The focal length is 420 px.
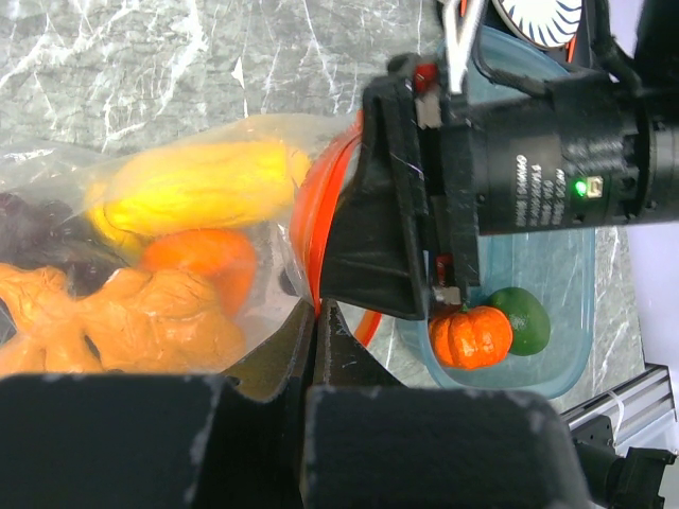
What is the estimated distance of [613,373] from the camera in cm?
61.1

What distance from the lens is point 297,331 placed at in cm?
10.7

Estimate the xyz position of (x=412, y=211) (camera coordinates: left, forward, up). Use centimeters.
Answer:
(-2.8, 15.8, 1.7)

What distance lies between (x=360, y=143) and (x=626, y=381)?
2.213 feet

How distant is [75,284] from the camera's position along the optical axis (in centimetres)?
22.8

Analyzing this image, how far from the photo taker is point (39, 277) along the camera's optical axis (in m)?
0.220

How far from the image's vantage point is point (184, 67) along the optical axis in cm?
34.0

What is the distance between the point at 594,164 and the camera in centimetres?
14.5

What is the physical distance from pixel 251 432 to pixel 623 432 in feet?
2.462

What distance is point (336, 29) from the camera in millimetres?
414

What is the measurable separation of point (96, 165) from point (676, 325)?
82.3 cm

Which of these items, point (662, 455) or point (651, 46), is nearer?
point (651, 46)

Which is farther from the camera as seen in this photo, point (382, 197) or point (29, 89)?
point (29, 89)

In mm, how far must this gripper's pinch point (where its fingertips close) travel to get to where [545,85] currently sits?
119

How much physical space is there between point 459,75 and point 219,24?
29.7 centimetres

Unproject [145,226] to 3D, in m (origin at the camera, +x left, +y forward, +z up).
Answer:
(0.116, 0.249, 0.019)

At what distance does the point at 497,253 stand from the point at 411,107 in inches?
15.89

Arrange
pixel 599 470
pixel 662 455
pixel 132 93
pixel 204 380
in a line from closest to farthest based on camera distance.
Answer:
1. pixel 204 380
2. pixel 132 93
3. pixel 662 455
4. pixel 599 470

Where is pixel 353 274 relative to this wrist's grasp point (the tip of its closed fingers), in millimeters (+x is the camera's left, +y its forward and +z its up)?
(-13, 47, 10)

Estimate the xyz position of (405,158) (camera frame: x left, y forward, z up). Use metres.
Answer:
(-0.024, 0.147, 0.035)

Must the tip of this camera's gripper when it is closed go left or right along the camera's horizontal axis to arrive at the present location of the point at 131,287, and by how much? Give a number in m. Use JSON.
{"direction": "left", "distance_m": 0.106}

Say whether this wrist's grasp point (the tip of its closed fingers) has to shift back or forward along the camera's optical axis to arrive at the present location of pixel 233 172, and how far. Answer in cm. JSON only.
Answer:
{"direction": "forward", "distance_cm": 9.9}

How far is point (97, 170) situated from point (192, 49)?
0.428 feet

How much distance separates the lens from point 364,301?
0.196m

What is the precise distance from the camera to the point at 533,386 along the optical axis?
428 millimetres

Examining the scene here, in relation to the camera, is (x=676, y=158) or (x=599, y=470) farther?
(x=599, y=470)

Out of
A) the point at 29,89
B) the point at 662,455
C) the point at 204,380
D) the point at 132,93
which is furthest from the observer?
the point at 662,455
